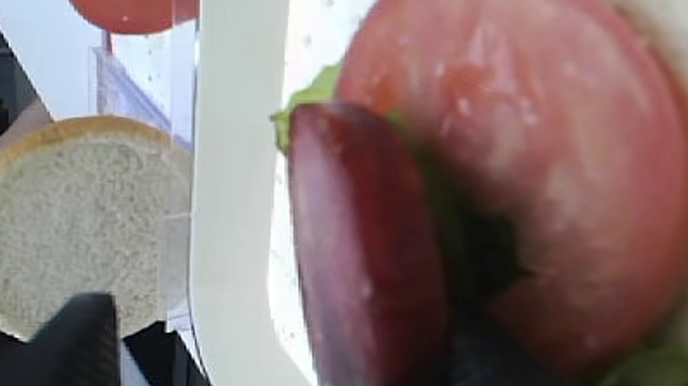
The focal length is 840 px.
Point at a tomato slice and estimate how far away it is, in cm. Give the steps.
Position in the image: (556, 123)
Opposite edges: (467, 199), (660, 62)
Size in pixels = sqrt((660 - 467)**2 + (199 - 62)**2) = 237 px
Real size ~ 3.2 cm
Depth = focal length * real size / size in pixels = 840 * 3.2 / 237 = 11.3 cm
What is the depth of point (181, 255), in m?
0.295
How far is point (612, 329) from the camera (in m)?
0.110
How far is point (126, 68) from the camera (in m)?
0.394
